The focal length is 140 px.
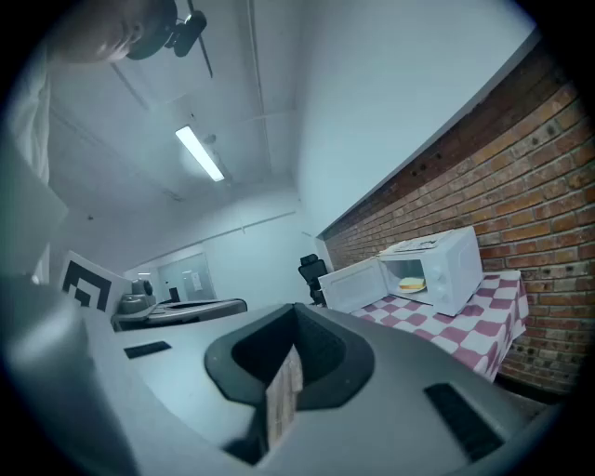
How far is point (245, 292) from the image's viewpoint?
286.0 cm

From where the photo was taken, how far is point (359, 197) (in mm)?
1109

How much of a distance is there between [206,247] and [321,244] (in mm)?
2630

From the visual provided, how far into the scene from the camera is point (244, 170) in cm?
286.4

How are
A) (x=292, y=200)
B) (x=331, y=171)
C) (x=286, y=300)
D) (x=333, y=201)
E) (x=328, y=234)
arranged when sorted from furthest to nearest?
(x=292, y=200) > (x=286, y=300) > (x=328, y=234) > (x=333, y=201) > (x=331, y=171)

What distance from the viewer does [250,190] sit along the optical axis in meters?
3.190

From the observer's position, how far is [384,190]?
3.152 feet

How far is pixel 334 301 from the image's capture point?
0.725 metres

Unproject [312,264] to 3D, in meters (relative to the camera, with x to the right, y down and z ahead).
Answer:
(0.279, 0.514, 2.569)

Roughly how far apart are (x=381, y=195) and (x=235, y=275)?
3.027m

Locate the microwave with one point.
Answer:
(445, 270)

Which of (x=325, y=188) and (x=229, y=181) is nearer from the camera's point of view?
(x=325, y=188)

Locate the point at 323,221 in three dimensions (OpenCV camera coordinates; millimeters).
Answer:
(410, -237, 2168)

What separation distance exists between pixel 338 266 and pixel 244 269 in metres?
1.993

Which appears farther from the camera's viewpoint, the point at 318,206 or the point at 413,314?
the point at 318,206

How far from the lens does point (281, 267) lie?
2.987 m

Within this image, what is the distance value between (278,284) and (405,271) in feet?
8.431

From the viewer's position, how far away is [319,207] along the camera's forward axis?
2.175 metres
